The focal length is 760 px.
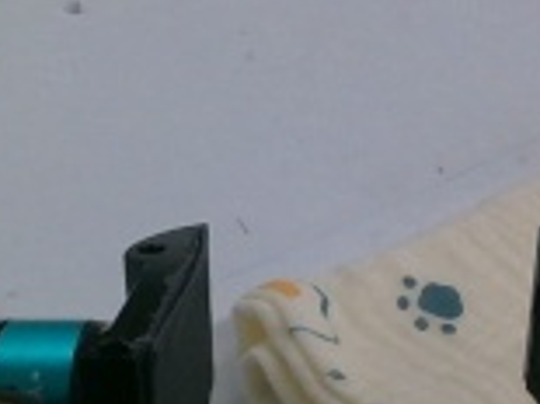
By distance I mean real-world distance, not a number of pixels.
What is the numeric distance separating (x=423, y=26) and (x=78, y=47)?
0.12 meters

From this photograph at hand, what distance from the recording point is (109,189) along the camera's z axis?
0.666ft

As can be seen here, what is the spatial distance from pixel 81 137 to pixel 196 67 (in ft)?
0.15

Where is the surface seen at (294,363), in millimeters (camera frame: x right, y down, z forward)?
(5, 31, 144)

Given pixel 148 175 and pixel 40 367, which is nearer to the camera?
pixel 40 367

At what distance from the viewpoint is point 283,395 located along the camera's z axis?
14.4cm

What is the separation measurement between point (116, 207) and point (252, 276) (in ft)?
0.13

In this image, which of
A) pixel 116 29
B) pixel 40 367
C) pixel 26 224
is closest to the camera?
pixel 40 367

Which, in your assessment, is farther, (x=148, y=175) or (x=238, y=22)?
(x=238, y=22)

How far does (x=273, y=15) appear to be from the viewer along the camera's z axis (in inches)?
10.46

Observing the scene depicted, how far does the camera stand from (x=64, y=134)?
0.21m

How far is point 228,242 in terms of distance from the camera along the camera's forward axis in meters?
0.20

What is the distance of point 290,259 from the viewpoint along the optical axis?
196 millimetres

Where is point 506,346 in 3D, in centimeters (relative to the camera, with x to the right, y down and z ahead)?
(4.9, 3.0, 15.3)

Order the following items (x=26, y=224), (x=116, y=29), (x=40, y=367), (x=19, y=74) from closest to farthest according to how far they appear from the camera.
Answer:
(x=40, y=367) < (x=26, y=224) < (x=19, y=74) < (x=116, y=29)

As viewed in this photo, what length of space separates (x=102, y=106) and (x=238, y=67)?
0.05 metres

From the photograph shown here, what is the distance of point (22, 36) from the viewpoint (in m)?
0.24

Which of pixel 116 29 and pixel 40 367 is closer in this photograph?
pixel 40 367

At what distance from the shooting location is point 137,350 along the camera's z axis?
0.239 feet

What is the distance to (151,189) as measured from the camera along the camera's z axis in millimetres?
205

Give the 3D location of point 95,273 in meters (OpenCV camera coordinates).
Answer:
(-0.042, 0.017, 0.184)

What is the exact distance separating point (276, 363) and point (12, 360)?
7.6 cm
